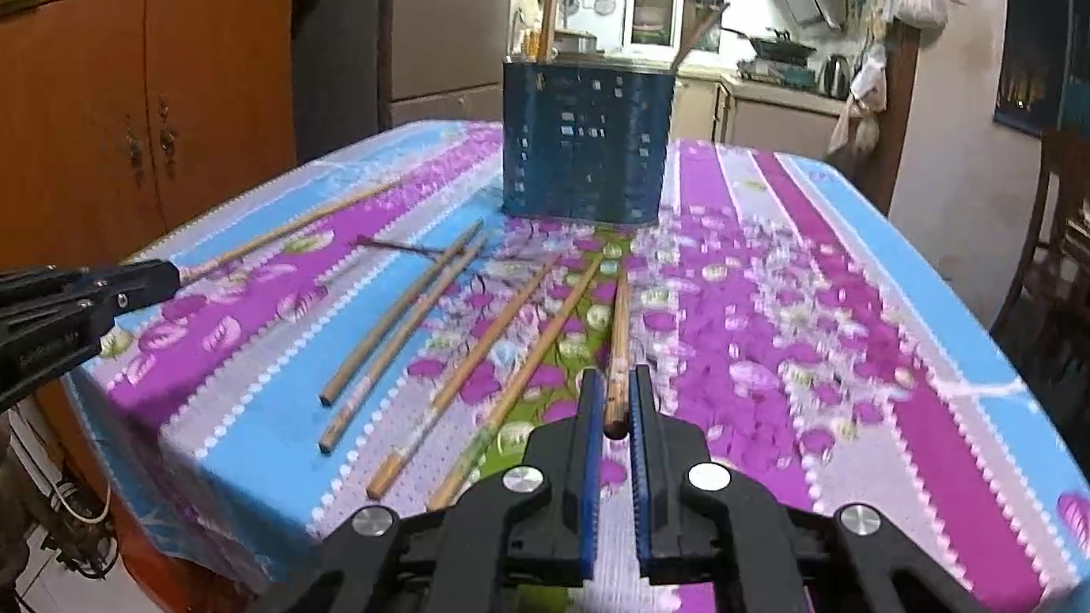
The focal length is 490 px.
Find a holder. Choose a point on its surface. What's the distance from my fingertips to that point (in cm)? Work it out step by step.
Where the fingertips would meet: pixel (621, 402), depth ≈ 12.9 cm
Holder: pixel (586, 142), depth ≈ 40.1 cm
Ahead = object depth − fingertip depth = 40.1 − 12.9 = 27.2 cm
Right of the fingertips ≈ -2.7 cm
Down from the fingertips ≈ -14.3 cm
Distance = √(ahead² + right² + down²) = √(27.2² + (-2.7)² + (-14.3)²) = 30.8 cm
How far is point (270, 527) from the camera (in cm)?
14.2
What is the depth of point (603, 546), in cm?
15.7
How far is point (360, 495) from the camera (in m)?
0.16
